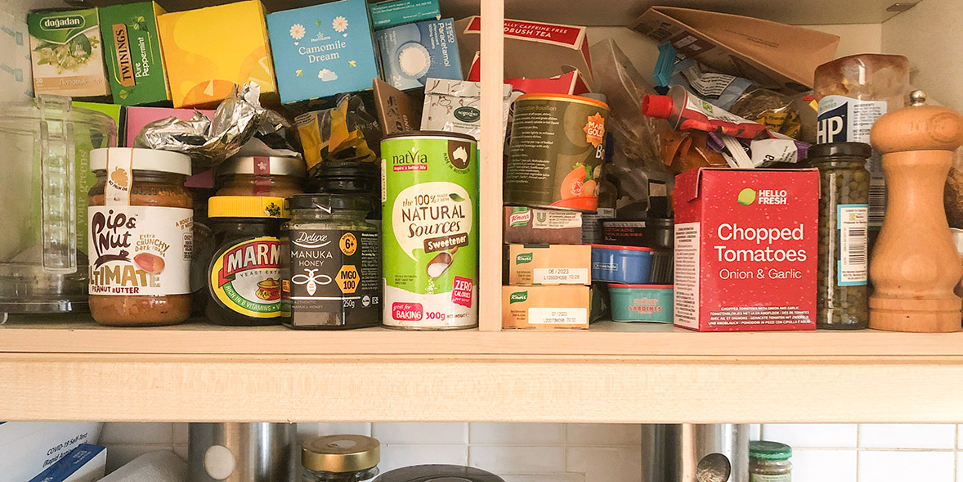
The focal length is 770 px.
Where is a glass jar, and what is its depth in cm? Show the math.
Position in the image: (842, 236)
Edges: (842, 142), (842, 328)
Size in the image = 328 - 142 = 186 px
Physical size ≈ 11.9 cm
Distance = focal length * physical size / size in the image = 770 * 11.9 / 186 = 49.3 cm
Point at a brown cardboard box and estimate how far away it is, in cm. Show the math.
Position in the image: (742, 45)
Edges: (637, 20), (831, 59)
Size in the image = sqrt((831 - 637)^2 + (59 - 20)^2) = 198 px
Physical size ≈ 16.1 cm
Distance = focal length * physical size / size in the image = 770 * 16.1 / 198 = 62.6 cm
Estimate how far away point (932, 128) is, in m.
0.47
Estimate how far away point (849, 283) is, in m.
0.49
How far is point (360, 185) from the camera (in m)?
0.54
